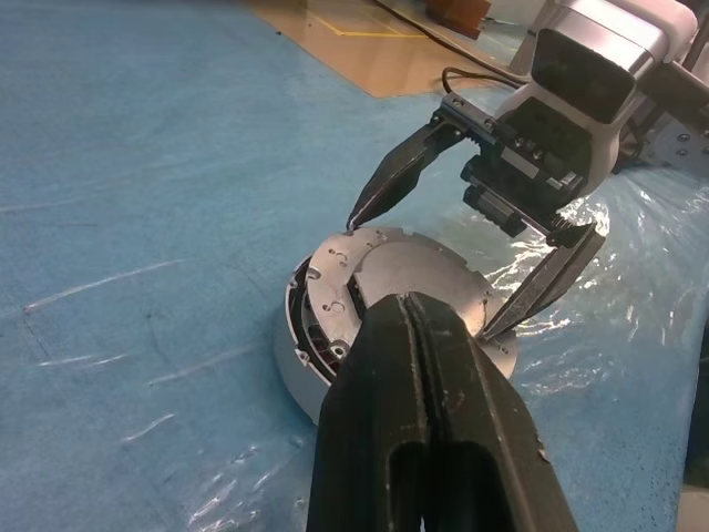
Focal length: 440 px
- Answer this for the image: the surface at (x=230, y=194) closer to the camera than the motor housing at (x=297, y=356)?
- no
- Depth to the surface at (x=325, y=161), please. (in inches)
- 12.6 in
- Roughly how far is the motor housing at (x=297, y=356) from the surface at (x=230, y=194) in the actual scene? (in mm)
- 137 mm
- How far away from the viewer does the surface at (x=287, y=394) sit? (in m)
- 0.178 m
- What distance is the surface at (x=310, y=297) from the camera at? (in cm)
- 16.4 cm
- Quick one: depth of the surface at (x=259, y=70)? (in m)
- 0.407 m
